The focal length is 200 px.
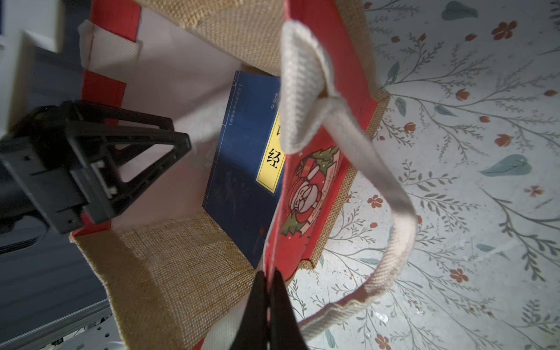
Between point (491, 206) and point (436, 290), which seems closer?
point (491, 206)

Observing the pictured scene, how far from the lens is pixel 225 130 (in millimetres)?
241

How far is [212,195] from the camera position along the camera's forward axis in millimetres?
257

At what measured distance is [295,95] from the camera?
0.211 feet

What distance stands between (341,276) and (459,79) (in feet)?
0.88

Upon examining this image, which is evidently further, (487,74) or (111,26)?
(487,74)

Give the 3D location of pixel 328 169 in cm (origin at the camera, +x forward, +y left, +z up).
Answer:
(19.4, -5.6, 0.2)

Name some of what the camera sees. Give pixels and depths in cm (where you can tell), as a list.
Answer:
- white loop handle [363, 169]
- yellow title label [270, 162]: 19.8 cm

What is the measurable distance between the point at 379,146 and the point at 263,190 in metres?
0.17

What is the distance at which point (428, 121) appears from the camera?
230 millimetres

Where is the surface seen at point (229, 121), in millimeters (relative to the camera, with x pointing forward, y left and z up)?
(235, 50, 56)

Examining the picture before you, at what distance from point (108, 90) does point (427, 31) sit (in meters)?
0.34

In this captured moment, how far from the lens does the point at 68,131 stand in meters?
0.12

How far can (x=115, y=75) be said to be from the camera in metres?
0.16

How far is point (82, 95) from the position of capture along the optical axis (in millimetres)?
156

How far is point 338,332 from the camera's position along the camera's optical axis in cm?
28.8

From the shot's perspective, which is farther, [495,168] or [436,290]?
[436,290]

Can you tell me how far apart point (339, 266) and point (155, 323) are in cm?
23.2
